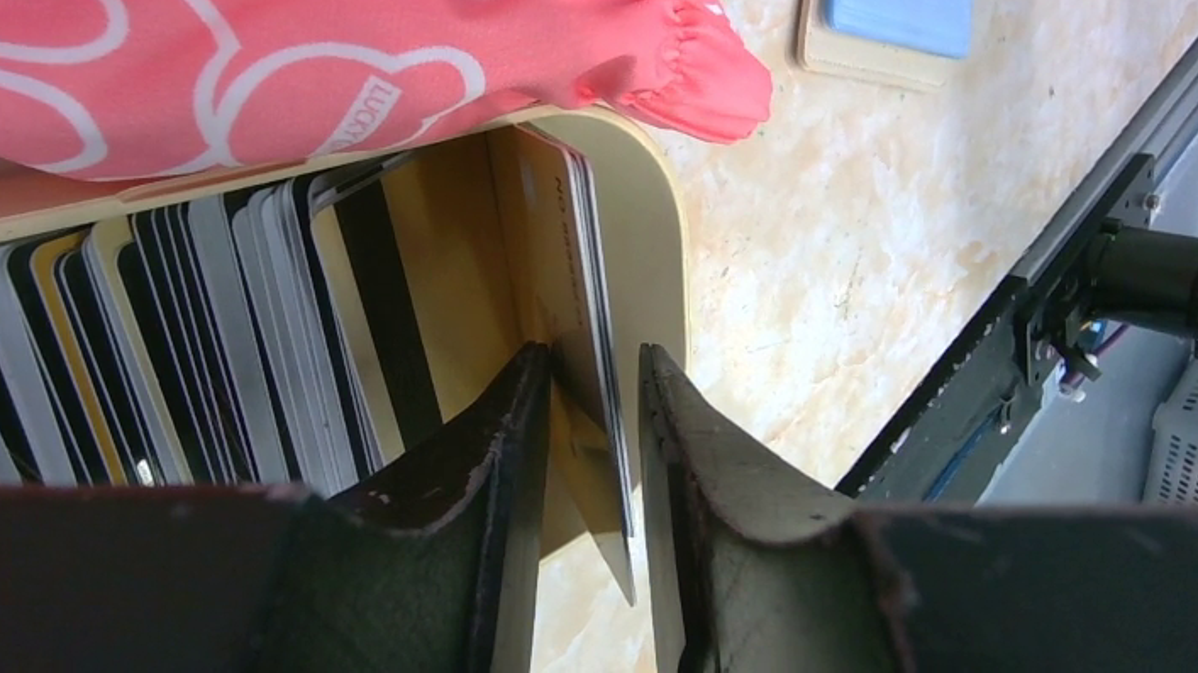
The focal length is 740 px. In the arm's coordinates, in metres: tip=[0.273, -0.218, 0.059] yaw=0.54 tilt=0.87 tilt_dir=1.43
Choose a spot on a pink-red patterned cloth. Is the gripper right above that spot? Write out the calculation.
Pink-red patterned cloth: at (144, 16)
Going straight down, the gripper lands at: (471, 303)
Offset right in the image ~ -0.072 m
Offset up in the image ~ 0.062 m
Image right, in the arm's axes = (cos(yaw), sin(yaw)) = (cos(0.54), sin(0.54)) = (0.858, 0.514)
Image up, in the arm's axes = (-sin(yaw), cos(yaw)) = (-0.514, 0.858)
Move = offset right * image right + offset up * image up = -0.072 * (0.858, 0.514) + 0.062 * (-0.514, 0.858) = (-0.094, 0.016) m
Target = tip + move = (0.273, -0.218) + (-0.094, 0.016) = (0.179, -0.202) m
Length of the move = sqrt((-0.094)**2 + 0.016**2) = 0.095 m
Lined up (within 0.02 m)? 0.095 >= 0.02, so no
